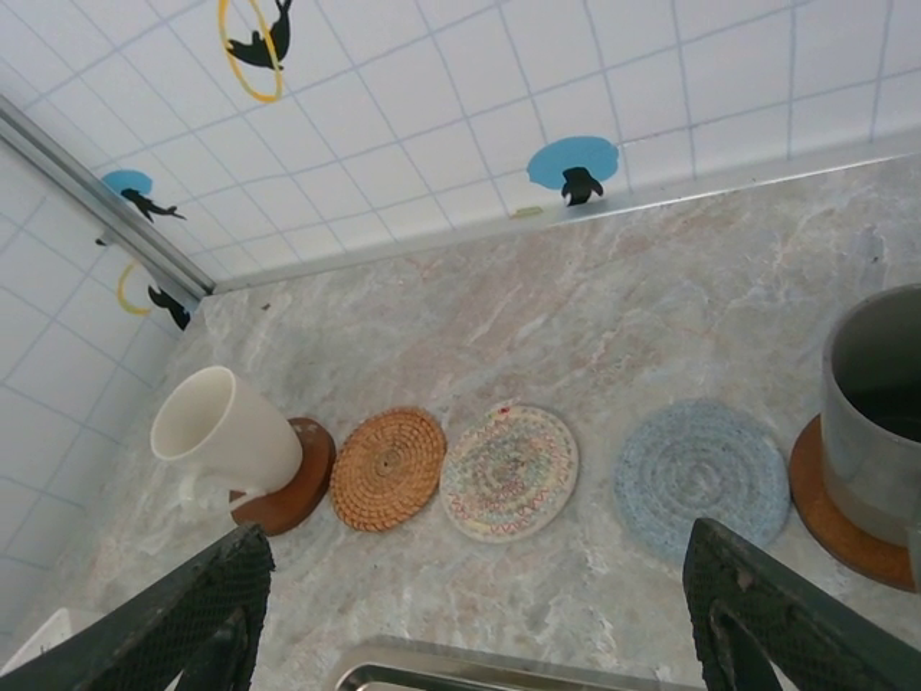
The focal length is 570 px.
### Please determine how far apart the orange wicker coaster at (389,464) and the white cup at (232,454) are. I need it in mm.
Estimated: 120 mm.

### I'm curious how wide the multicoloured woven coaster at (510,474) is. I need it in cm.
Close to 10.6 cm.

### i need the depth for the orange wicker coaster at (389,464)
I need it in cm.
The camera is 46.1 cm from the orange wicker coaster at (389,464).

